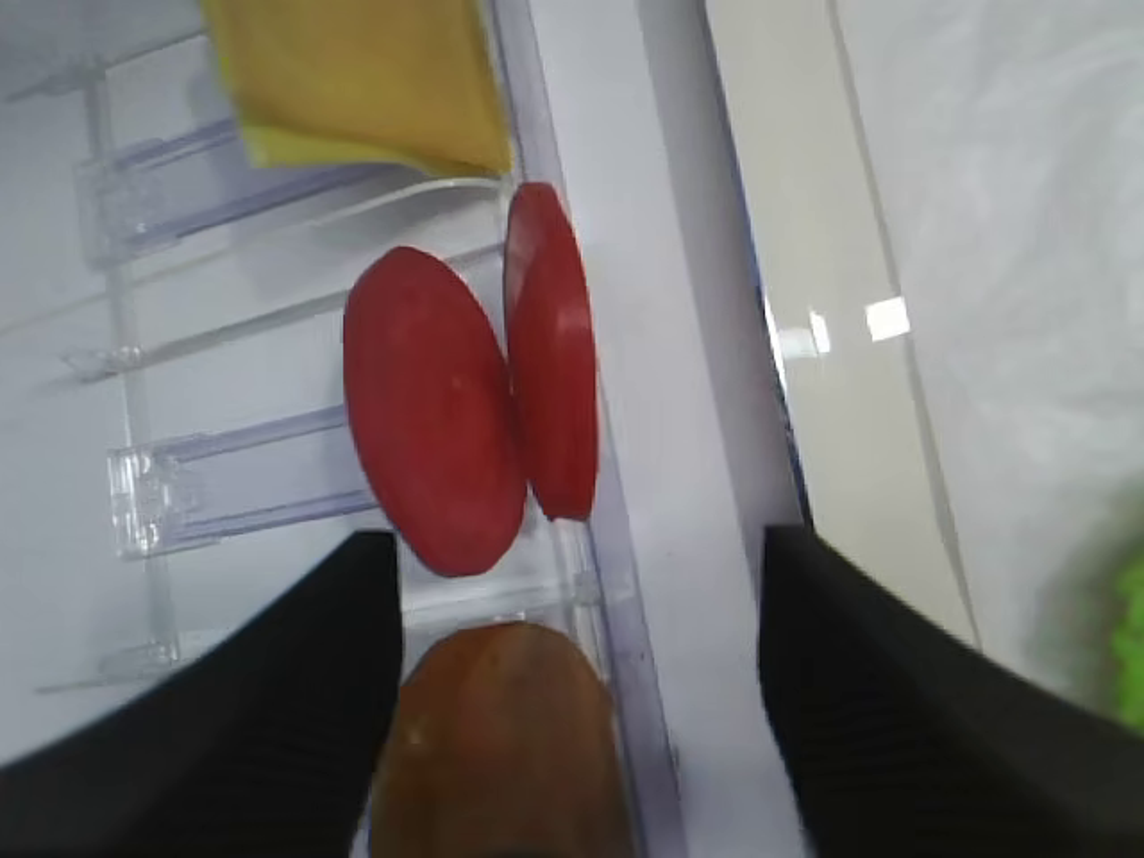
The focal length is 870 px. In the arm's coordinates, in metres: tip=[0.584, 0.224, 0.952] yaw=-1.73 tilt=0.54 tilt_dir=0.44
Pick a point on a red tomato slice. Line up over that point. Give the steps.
Red tomato slice: at (426, 374)
Spot straight below the gripper: (725, 515)
Gap right in the image ≈ -0.064 m
Gap up in the image ≈ 0.037 m
Image right, in the arm's axes = (cos(yaw), sin(yaw)) = (cos(-1.73), sin(-1.73)) = (-0.159, -0.987)
Image up, in the arm's axes = (-sin(yaw), cos(yaw)) = (0.987, -0.159)
Move = gap right × image right + gap up × image up = -0.064 × (-0.159, -0.987) + 0.037 × (0.987, -0.159) = (0.047, 0.057) m
Target = tip + move = (0.584, 0.224) + (0.047, 0.057) = (0.631, 0.281) m
Distance to move = √(0.047² + 0.057²) = 0.074 m
Lined up to begin with (within 0.02 m)? 0.074 ≥ 0.02, so no
